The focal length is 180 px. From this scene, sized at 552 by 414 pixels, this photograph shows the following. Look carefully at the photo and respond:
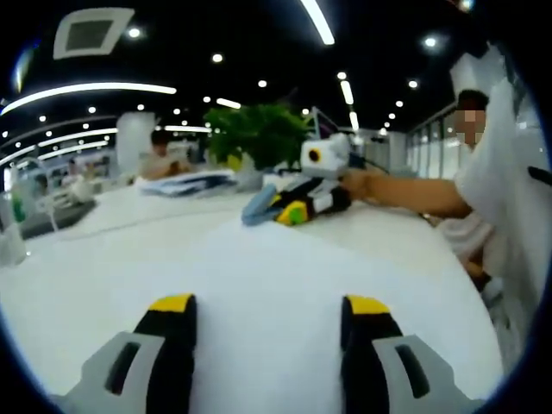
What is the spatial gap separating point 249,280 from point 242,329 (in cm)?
5.2

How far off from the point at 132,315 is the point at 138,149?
5.50m

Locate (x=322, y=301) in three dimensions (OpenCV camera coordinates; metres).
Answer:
(0.035, 0.066, 0.123)

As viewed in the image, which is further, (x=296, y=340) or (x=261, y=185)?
(x=261, y=185)

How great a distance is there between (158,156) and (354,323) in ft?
5.93

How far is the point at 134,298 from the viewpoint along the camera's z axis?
106 mm

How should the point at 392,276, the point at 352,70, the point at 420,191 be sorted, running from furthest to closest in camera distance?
the point at 352,70
the point at 420,191
the point at 392,276

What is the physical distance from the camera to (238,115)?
433mm

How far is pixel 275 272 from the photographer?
16.0 cm

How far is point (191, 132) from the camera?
4.89 meters

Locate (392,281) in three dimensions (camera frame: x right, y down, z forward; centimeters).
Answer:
(10.9, 6.3, 13.5)

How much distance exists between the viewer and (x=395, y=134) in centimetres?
526.1

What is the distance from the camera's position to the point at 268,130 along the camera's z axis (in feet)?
1.47

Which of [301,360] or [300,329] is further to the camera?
[300,329]

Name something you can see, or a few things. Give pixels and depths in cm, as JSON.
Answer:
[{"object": "punch", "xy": [259, 206], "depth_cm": 24.0}, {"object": "sheet", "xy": [259, 275], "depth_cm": 15.6}]

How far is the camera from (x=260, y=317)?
4.29 inches

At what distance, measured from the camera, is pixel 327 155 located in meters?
0.29

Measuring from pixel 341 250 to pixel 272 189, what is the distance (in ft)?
0.41
